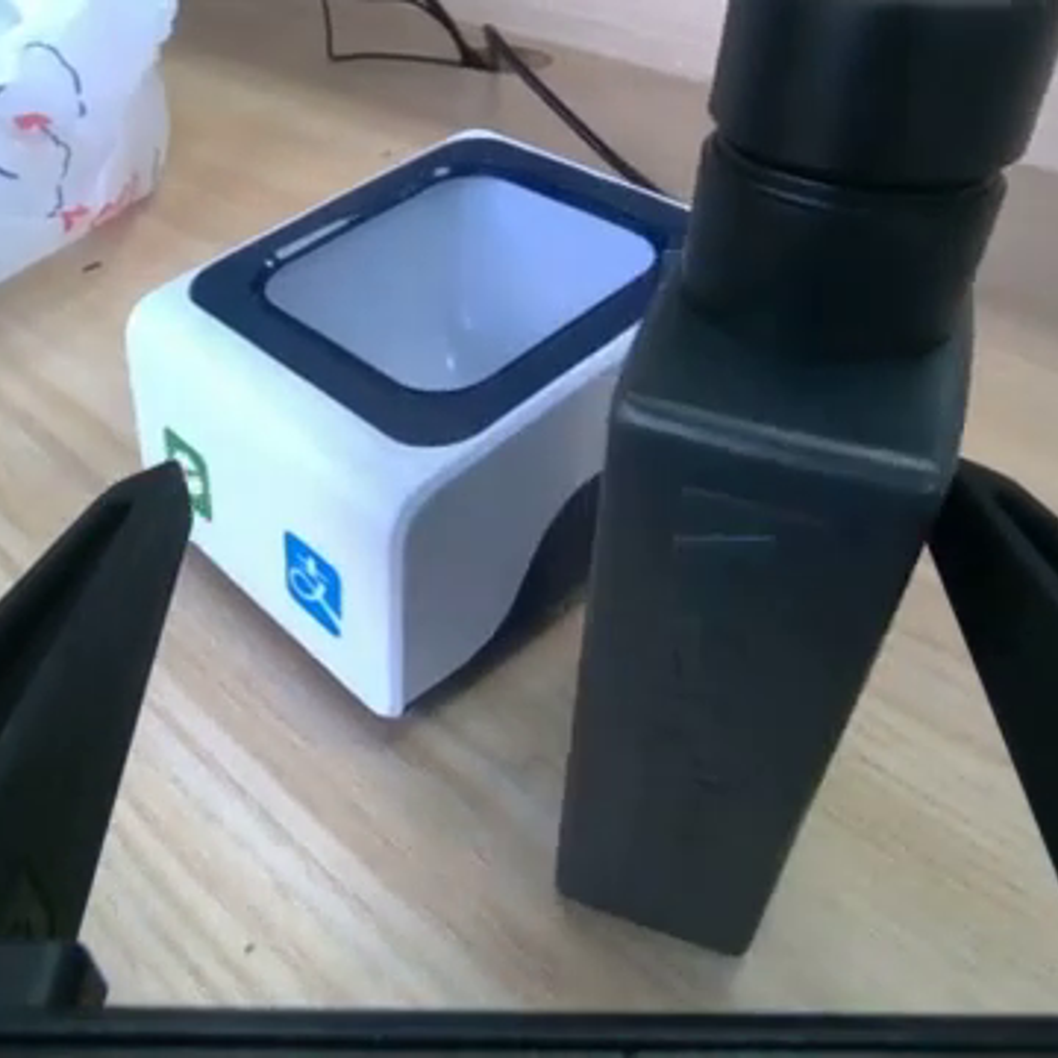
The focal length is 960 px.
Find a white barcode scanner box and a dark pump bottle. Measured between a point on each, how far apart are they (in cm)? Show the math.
White barcode scanner box: pixel (407, 401), depth ≈ 17.1 cm
Dark pump bottle: pixel (797, 368), depth ≈ 9.9 cm
Offset in the image plane ≈ 4.7 cm
Depth offset = 17.1 - 9.9 = 7.2 cm
Total distance = √(offset in the image plane² + depth offset²) = √(4.7² + 7.2²) = 8.6 cm
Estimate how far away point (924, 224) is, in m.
0.090
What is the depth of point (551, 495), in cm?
18.2
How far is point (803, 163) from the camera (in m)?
0.090
